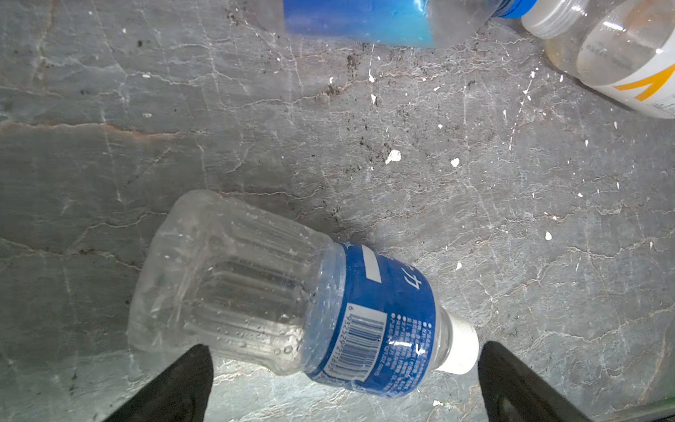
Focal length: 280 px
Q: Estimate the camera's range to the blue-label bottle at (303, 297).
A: Approx. 4.2 in.
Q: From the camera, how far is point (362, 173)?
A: Approx. 7.1 in.
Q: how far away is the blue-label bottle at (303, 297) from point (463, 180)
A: Approx. 6.1 in.
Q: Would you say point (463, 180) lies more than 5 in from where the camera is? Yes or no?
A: Yes.
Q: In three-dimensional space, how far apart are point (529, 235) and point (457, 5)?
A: Approx. 6.9 in.
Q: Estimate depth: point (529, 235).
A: Approx. 8.9 in.
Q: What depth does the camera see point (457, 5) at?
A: Approx. 5.7 in.
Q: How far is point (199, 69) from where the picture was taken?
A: Approx. 6.0 in.
